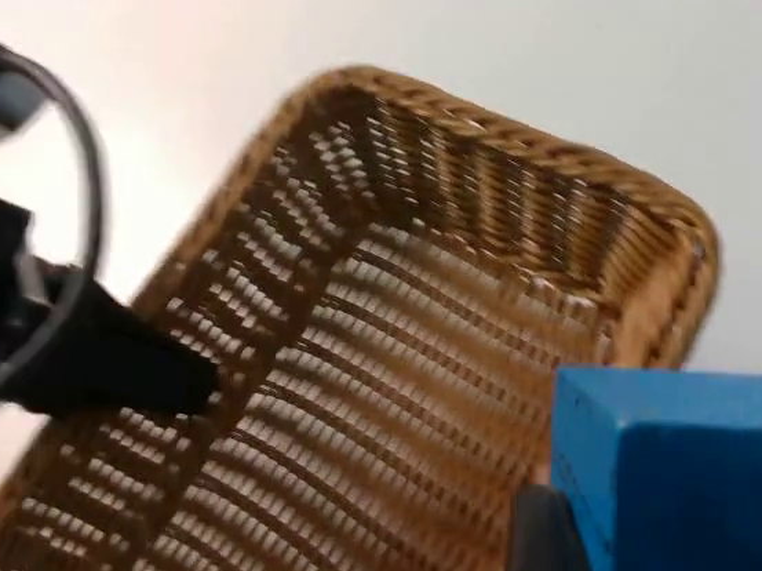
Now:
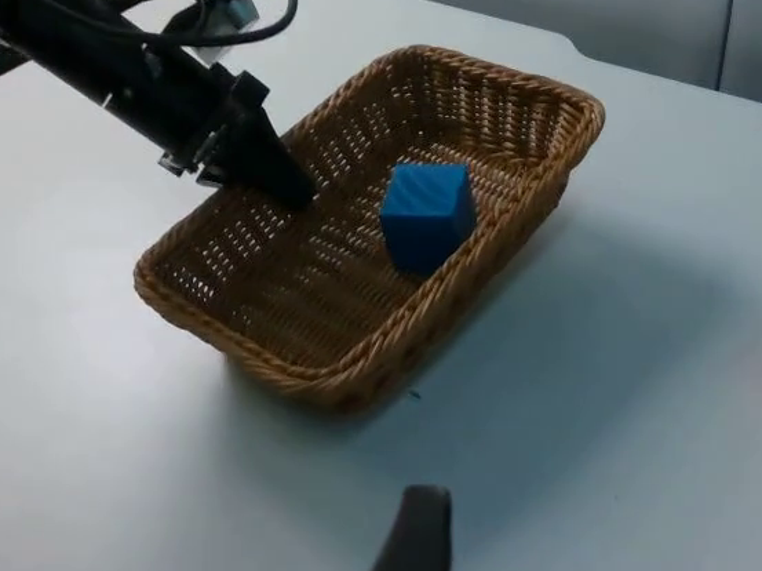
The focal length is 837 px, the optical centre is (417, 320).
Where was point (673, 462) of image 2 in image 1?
out of view
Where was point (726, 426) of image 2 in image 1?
out of view
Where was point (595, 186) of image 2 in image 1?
[754, 216]
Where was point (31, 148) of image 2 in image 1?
out of view
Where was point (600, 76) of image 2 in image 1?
out of view
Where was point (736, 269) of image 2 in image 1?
out of view
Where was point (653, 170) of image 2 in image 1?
out of view
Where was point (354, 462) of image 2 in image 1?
out of view
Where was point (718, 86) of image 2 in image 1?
out of view
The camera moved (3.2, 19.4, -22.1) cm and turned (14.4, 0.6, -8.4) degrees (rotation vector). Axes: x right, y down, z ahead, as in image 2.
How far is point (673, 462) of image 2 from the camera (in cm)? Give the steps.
Match in image 1: out of view, so can't triangulate
Estimated depth ≈ 48.2 cm
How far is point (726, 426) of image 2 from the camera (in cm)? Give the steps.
Match in image 1: out of view, so can't triangulate
Estimated depth ≈ 49.7 cm
